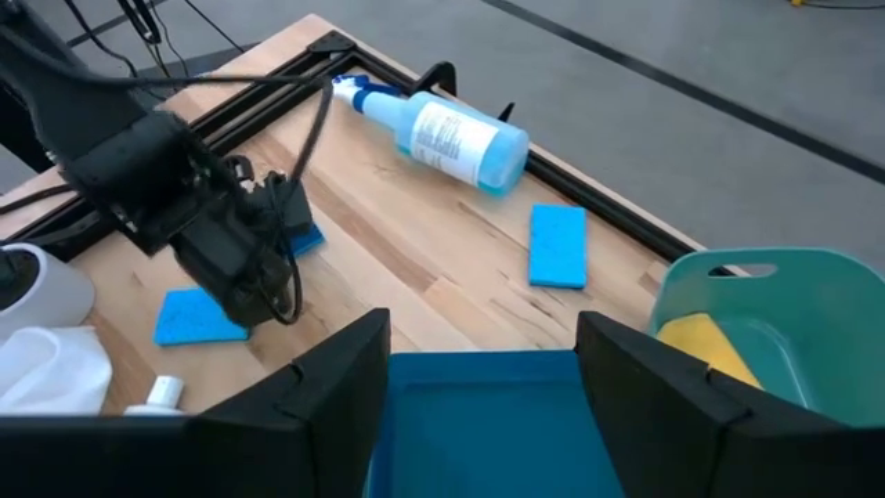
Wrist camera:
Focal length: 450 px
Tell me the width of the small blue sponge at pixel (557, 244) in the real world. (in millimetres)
64
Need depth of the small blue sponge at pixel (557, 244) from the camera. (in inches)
20.8
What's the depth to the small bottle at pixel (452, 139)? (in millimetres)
540
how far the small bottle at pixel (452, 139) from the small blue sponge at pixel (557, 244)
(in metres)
0.176
